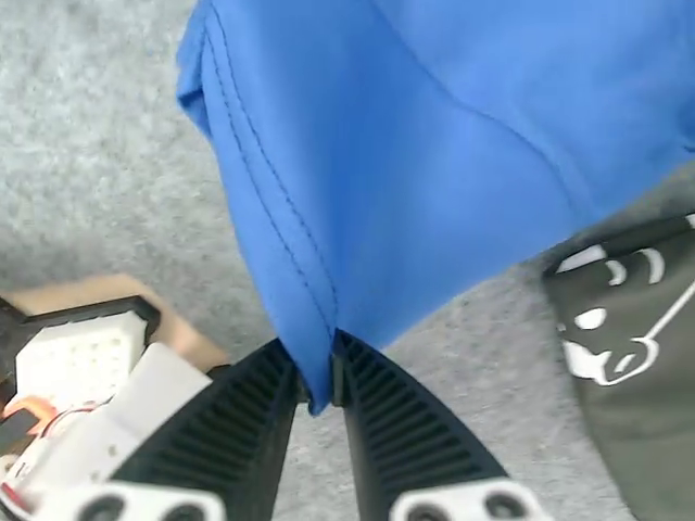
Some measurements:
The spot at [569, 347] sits 21.6 cm from the camera.
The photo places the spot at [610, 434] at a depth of 23.7 cm.
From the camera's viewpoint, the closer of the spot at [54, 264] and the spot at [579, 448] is the spot at [54, 264].
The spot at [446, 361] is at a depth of 23.8 cm.
